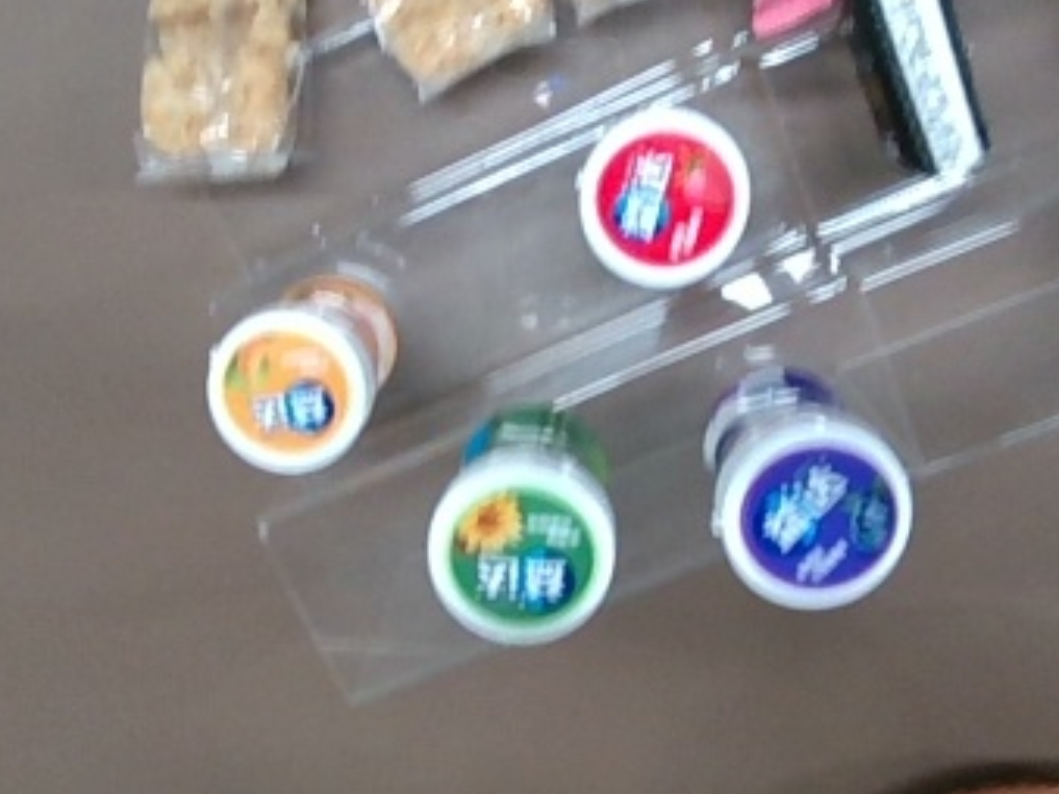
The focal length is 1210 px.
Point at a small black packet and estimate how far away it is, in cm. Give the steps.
Pixel: (907, 42)
Edge pixels: (863, 80), (962, 53)
Span in the image = sqrt((962 - 863)^2 + (80 - 53)^2) = 103 px
Real span ≈ 3.3 cm
Distance from the camera = focal length * real span / span in the image = 1210 * 3.3 / 103 = 38.8 cm
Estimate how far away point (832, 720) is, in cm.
61.6
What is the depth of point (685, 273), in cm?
39.4
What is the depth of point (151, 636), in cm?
62.2
